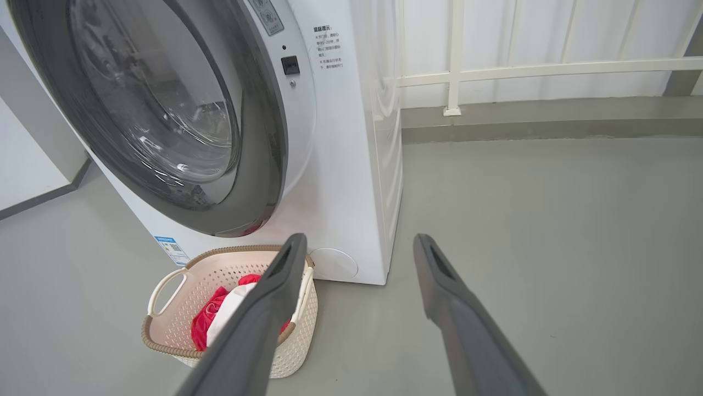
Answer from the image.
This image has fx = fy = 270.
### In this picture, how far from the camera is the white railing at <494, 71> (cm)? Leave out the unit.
111.8

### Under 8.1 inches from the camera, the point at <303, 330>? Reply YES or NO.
NO

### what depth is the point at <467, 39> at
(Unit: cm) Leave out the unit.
110.4

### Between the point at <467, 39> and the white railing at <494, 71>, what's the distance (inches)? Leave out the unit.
6.8

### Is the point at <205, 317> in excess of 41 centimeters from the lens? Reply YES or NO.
YES

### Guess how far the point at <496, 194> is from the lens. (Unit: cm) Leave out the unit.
84.7

